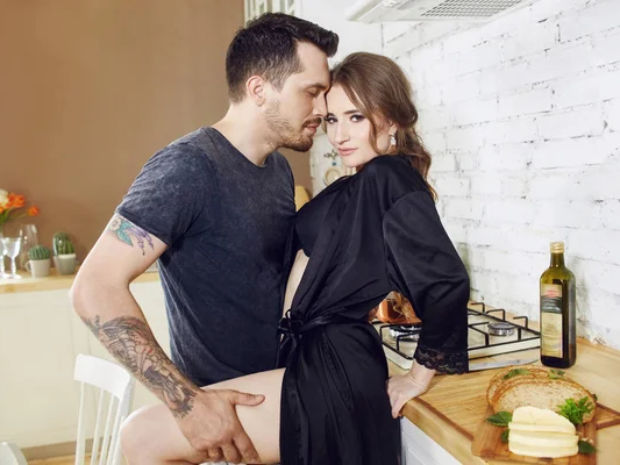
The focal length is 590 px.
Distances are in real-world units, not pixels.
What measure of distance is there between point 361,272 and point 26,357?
2397 mm

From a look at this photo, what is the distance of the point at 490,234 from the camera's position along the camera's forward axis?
1910 millimetres

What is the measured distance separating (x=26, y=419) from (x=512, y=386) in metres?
2.70

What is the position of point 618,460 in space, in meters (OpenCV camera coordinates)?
(0.48, 0.36, 0.92)

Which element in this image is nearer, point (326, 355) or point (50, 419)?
point (326, 355)

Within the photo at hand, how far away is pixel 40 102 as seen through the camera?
11.5 ft

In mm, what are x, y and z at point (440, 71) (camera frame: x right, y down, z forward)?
(461, -569, 2088)

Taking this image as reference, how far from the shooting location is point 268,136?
146cm

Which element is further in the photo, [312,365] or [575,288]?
[575,288]

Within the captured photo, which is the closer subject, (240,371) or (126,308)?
(126,308)

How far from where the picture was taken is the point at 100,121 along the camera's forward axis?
358 cm

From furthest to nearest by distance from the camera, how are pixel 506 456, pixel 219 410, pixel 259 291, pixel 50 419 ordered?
pixel 50 419 → pixel 259 291 → pixel 219 410 → pixel 506 456

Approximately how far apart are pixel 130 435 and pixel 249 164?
2.16 feet

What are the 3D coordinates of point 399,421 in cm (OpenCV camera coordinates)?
(20, 41, 130)

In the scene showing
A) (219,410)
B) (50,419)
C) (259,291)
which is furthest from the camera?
(50,419)

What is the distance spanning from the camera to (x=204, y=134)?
1.37m

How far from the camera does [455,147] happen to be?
205 centimetres

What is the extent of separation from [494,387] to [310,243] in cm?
51

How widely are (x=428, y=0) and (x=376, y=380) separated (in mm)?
912

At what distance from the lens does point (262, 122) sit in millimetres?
1450

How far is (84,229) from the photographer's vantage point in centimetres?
359

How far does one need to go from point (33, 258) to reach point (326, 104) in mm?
2388

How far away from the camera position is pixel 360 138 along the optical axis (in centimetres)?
140
